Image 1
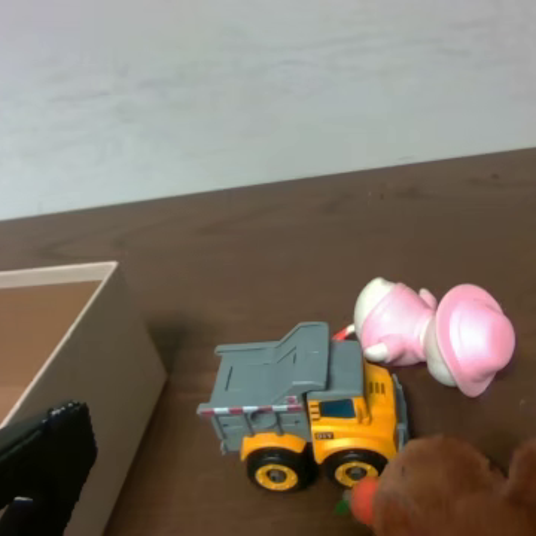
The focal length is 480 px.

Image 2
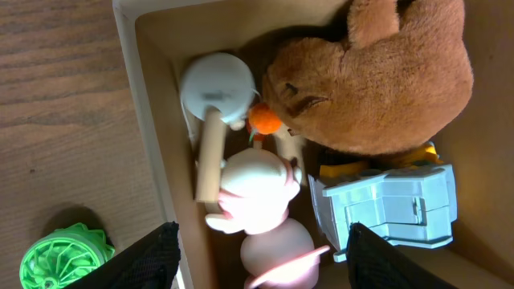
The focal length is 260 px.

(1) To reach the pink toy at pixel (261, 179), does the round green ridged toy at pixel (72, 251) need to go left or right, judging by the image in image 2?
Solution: Right.
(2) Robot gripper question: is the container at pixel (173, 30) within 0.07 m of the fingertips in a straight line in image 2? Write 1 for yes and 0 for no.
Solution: 0
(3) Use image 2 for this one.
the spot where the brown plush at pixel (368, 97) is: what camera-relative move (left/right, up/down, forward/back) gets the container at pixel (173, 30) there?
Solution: Right by 0.098 m; down by 0.030 m; forward by 0.011 m.
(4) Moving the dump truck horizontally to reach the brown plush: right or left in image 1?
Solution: Right.
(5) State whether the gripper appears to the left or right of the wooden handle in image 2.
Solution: Right.
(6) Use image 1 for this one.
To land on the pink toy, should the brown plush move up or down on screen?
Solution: Up.
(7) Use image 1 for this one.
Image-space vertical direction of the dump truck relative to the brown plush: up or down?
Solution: Up.
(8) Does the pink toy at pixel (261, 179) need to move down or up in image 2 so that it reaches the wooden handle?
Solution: Up.
